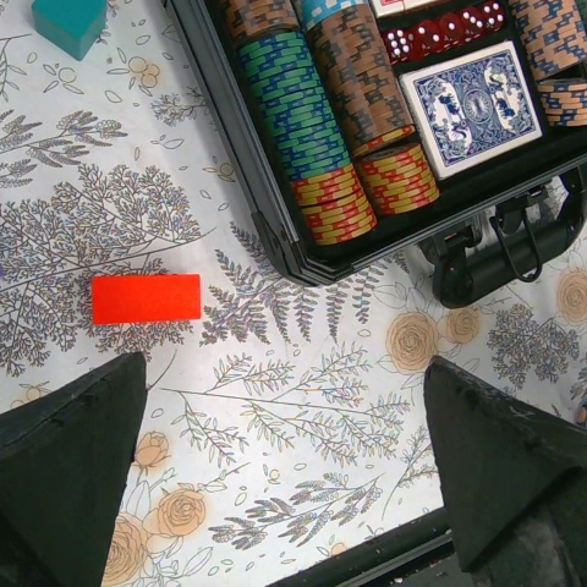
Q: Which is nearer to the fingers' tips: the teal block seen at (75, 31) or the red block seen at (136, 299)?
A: the red block
